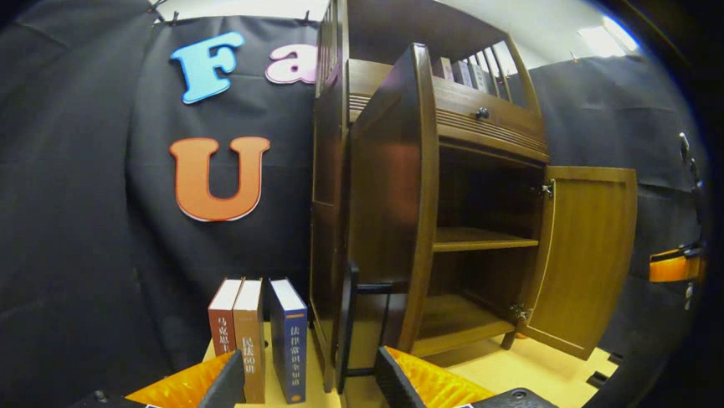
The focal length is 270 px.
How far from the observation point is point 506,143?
0.51 meters

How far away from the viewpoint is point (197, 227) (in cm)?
68.1

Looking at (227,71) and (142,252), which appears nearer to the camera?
(142,252)

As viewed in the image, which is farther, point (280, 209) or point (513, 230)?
point (280, 209)

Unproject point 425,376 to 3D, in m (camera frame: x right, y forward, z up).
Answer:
(0.034, 0.099, -0.089)

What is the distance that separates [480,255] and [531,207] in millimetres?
273

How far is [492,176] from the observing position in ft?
2.55

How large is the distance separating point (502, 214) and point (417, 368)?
0.74 metres

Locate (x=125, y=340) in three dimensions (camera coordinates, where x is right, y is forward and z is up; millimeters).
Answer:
(-629, 418, -403)

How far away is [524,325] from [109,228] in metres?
1.15

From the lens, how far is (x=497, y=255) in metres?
0.73

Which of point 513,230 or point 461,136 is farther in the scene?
point 513,230

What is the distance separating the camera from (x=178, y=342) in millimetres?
631

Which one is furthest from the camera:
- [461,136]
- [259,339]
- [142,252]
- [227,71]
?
[227,71]

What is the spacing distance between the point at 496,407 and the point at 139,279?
33.85 inches

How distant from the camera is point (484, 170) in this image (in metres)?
0.77

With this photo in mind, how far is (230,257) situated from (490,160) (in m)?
0.78

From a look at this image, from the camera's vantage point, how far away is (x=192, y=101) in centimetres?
66.8

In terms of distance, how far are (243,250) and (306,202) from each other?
0.26 metres

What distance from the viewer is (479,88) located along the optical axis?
0.75 metres

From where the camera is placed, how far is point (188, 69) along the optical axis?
652 millimetres

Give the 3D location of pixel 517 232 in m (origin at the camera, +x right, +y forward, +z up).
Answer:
(0.445, 0.666, -0.073)

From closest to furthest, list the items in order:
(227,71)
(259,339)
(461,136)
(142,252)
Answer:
(259,339), (461,136), (142,252), (227,71)
